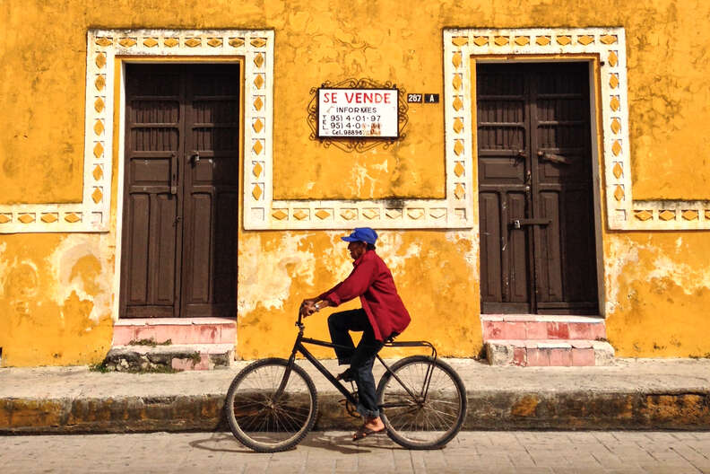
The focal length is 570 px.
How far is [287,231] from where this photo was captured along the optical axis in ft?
21.3

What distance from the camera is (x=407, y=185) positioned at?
6559 millimetres

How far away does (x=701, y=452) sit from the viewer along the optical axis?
4.35 m

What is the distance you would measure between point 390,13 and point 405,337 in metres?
3.75

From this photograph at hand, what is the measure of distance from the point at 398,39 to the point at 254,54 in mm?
1684

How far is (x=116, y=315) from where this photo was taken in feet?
21.3

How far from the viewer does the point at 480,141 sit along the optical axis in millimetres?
6891

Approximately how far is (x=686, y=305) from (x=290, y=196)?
15.1ft

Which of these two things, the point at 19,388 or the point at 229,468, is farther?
the point at 19,388

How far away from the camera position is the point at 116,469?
406 centimetres

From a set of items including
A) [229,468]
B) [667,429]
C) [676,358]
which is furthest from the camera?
[676,358]

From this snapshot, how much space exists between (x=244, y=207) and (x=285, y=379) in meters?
2.63

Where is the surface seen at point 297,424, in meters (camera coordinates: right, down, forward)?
(-0.46, 1.49, 4.57)

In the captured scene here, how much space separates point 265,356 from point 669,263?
4633mm

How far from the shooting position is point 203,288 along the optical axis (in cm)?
677

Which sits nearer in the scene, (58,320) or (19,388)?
(19,388)

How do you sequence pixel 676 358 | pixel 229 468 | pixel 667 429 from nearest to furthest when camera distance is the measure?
pixel 229 468 < pixel 667 429 < pixel 676 358

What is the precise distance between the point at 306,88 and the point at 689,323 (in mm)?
5066

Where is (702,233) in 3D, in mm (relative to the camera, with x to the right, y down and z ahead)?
(3926, -35, 6488)

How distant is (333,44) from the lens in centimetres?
667

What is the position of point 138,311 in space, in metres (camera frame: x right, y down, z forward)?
(-2.53, 0.88, 6.72)

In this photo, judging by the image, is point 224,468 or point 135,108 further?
point 135,108

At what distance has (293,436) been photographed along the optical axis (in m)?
4.42
